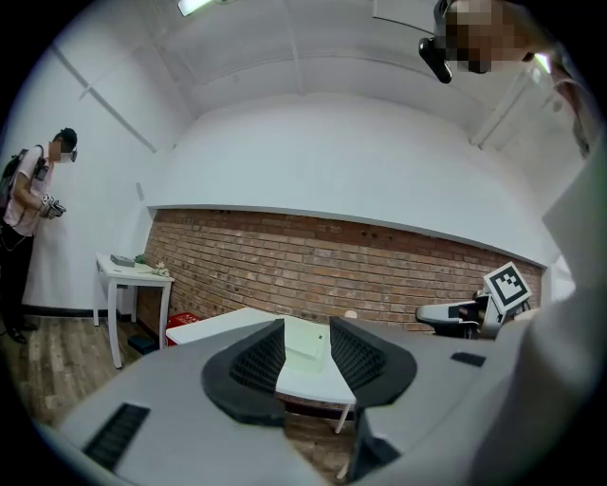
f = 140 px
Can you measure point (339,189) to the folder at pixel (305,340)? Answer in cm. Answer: Estimated: 86.7 centimetres.
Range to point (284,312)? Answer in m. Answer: Depth: 0.859 metres.
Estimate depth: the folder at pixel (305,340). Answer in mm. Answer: The depth is 571 millimetres.
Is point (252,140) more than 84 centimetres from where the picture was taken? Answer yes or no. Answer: yes
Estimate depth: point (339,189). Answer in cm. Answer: Close to 87.4 centimetres.
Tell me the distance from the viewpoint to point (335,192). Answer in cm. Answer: Close to 87.3 centimetres.
